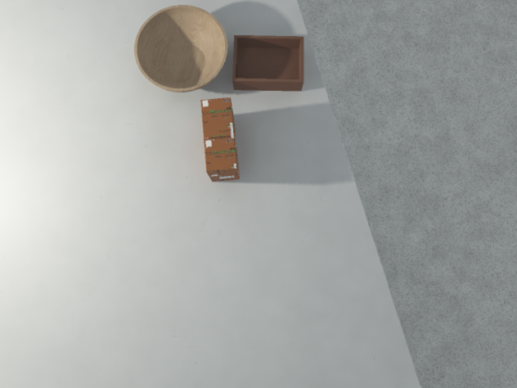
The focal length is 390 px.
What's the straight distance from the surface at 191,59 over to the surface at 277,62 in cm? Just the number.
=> 15
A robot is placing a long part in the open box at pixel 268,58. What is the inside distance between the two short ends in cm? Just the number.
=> 11
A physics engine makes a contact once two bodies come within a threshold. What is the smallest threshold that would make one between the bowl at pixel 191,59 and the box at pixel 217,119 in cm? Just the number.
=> 3
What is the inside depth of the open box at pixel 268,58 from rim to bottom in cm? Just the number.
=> 3
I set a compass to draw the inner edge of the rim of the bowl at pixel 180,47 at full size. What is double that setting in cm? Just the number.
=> 14
